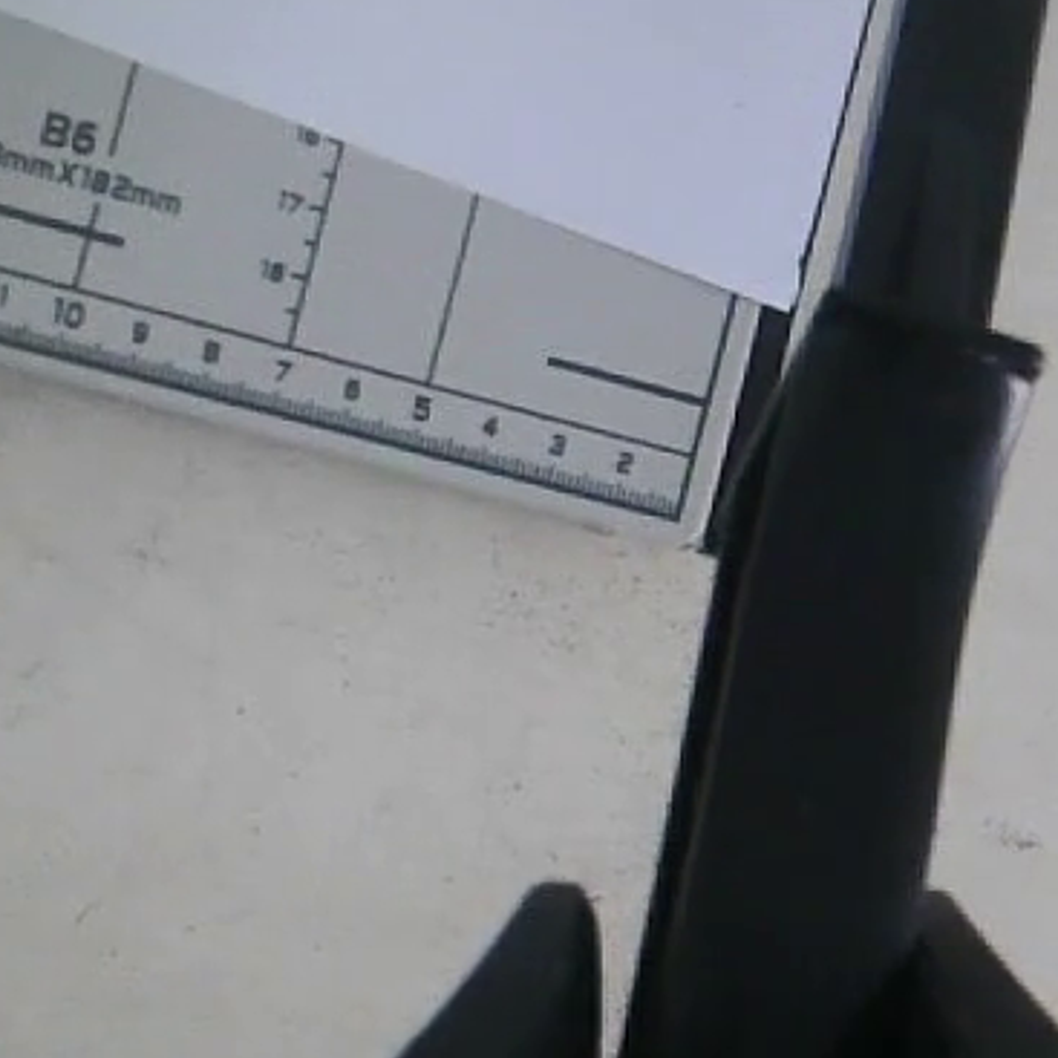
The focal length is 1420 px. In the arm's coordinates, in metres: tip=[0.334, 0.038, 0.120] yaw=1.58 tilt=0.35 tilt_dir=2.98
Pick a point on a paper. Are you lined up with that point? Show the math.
Paper: at (658, 113)
Going straight down, the gripper lands at: (732, 984)
Error right in the picture: about -0.006 m
Error up in the picture: about 0.103 m
Picture right, in the arm's axes = (cos(yaw), sin(yaw)) = (cos(1.58), sin(1.58)) = (-0.009, 1.000)
Picture up, in the arm's axes = (-sin(yaw), cos(yaw)) = (-1.000, -0.009)
Move = error right * picture right + error up * picture up = -0.006 * (-0.009, 1.000) + 0.103 * (-1.000, -0.009) = (-0.103, -0.007) m
New position = tip + move = (0.334, 0.038) + (-0.103, -0.007) = (0.231, 0.031) m
Distance to move = sqrt((-0.103)^2 + (-0.007)^2) = 0.103 m
Lined up (within 0.02 m)? 0.103 >= 0.02, so no
